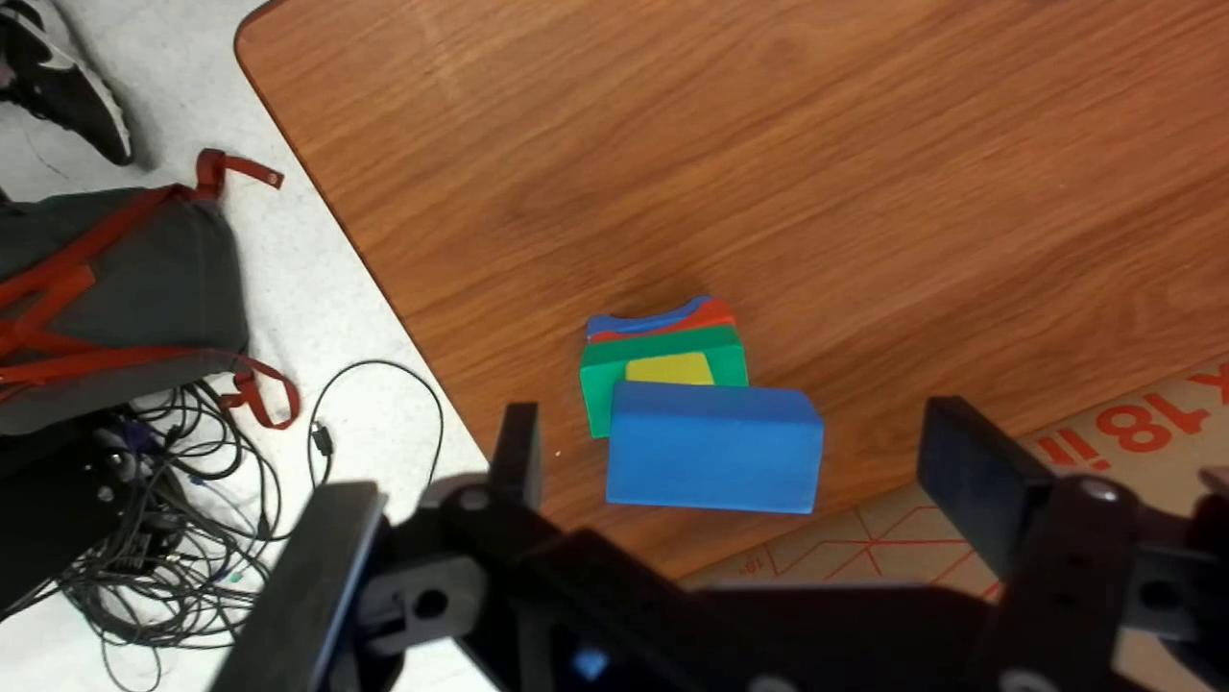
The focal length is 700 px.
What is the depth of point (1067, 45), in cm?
30.5
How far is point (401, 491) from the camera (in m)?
1.27
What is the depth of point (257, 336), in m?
1.17
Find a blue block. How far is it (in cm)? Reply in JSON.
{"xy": [714, 445], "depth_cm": 20.0}
